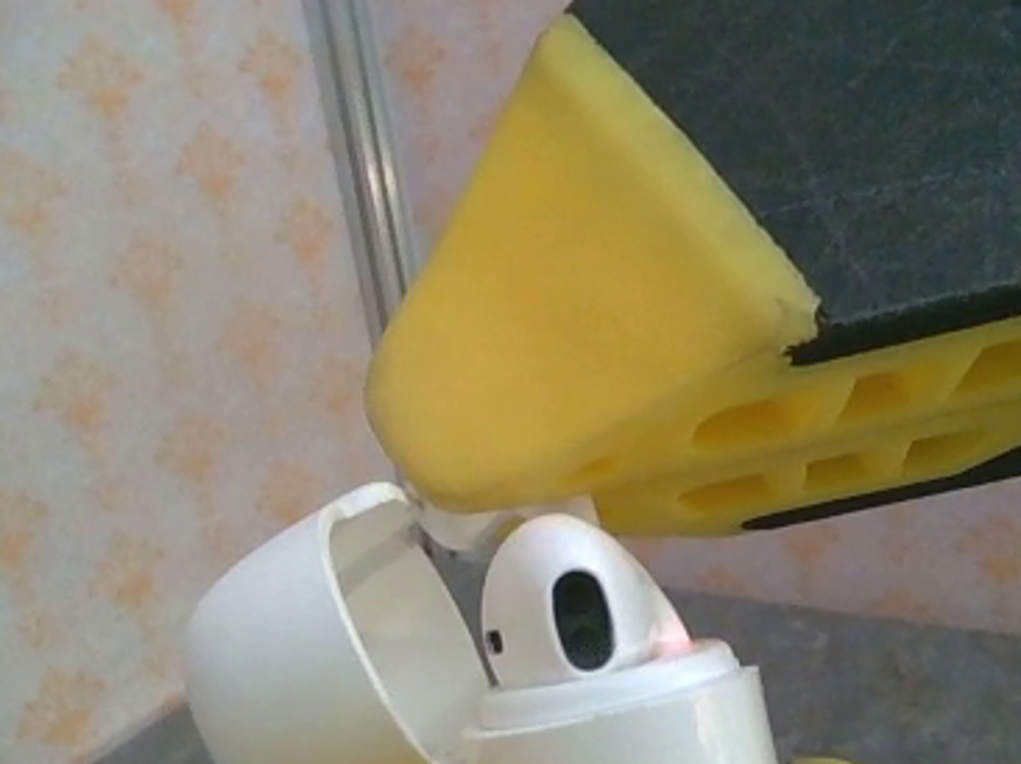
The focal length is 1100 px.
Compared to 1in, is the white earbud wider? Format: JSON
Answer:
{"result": false}
